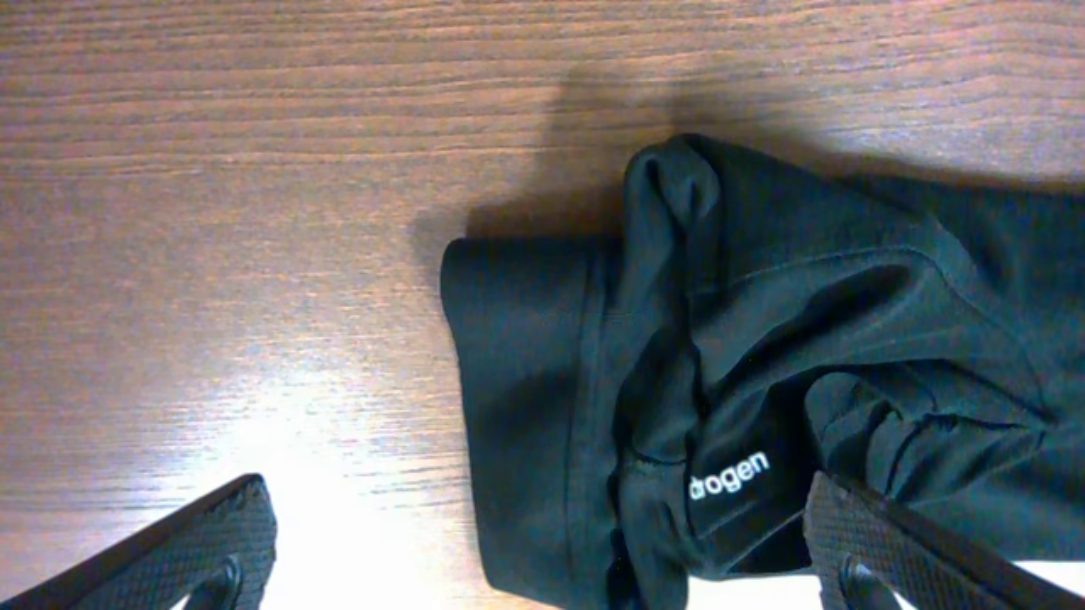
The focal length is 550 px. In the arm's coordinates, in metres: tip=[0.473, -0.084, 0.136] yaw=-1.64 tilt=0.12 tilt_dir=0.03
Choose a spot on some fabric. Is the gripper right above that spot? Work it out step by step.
Fabric: at (816, 322)
Spot straight below the gripper: (545, 298)
Offset right in the picture ≈ 0.101 m
Offset up in the picture ≈ -0.009 m
Picture right, in the arm's axes = (cos(yaw), sin(yaw)) = (cos(-1.64), sin(-1.64)) = (-0.069, -0.998)
Picture up, in the arm's axes = (-sin(yaw), cos(yaw)) = (0.998, -0.069)
Move = offset right · picture right + offset up · picture up = 0.101 · (-0.069, -0.998) + (-0.009) · (0.998, -0.069) = (-0.016, -0.100) m
Goal = tip + move = (0.473, -0.084) + (-0.016, -0.100) = (0.457, -0.184) m
Length of the move = √((-0.016)² + (-0.100)²) = 0.101 m
Lined up (within 0.02 m)? 0.101 ≥ 0.02, so no
